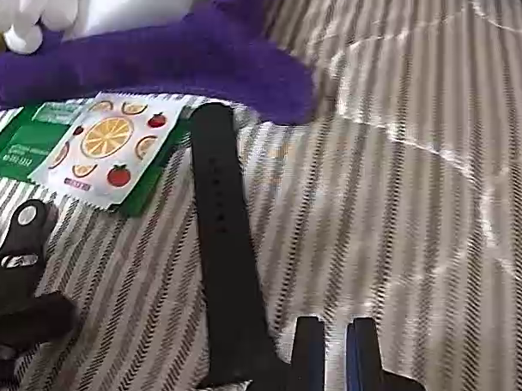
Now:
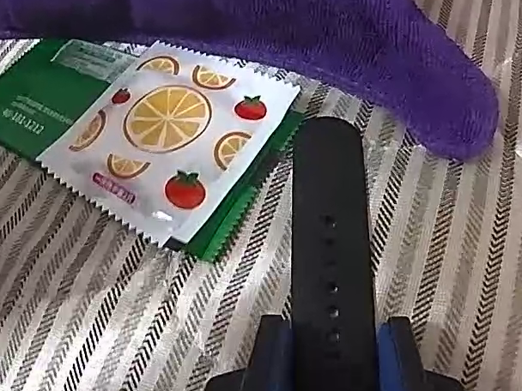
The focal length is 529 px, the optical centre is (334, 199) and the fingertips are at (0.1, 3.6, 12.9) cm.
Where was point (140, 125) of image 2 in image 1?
[90, 145]
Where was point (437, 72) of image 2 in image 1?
[267, 73]
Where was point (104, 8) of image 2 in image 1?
[60, 77]
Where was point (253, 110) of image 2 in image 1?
[158, 121]
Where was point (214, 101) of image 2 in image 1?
[134, 121]
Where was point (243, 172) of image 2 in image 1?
[153, 158]
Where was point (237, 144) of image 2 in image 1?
[149, 143]
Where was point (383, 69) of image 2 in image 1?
[237, 79]
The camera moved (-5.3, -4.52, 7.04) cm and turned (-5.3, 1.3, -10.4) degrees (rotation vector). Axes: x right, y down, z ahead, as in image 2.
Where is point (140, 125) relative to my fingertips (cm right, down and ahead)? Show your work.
Same point in image 1: (90, 145)
Lens distortion: too large to triangulate
Depth by eye ≈ 15.7 cm
Right of the camera ≈ -6.1 cm
Down from the camera ≈ -2.3 cm
From the fingertips = (right, down, depth) - fingertips = (-6.1, -2.3, 15.7) - (0.1, 3.6, 12.9) = (-6.2, -5.9, 2.8) cm
Between the fingers? no
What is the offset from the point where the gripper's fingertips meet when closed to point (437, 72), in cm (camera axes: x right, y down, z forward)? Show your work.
Same point in image 1: (267, 73)
Lens distortion: small
With the camera's turn undone = (267, 73) rotated by (5.3, -1.3, 10.4) degrees = (282, 8)
Shift in x = 282 - 437 = -155 px
Pixels from centre = 282 - 334 = -52 px
Depth = (focal length × move right - pixels from centre × move ahead) / shift = (529 × (-5.3) - (-52) × 7.04) / (-155) = (-2803.7 - (-366.08)) / (-155) = -2437.62 / (-155) = 15.7 cm
Right of the camera ≈ 3.2 cm
Down from the camera ≈ -3.9 cm
From the fingertips = (right, down, depth) - fingertips = (3.2, -3.9, 15.7) - (0.1, 3.6, 12.9) = (3.1, -7.5, 2.8) cm
Between the fingers? no
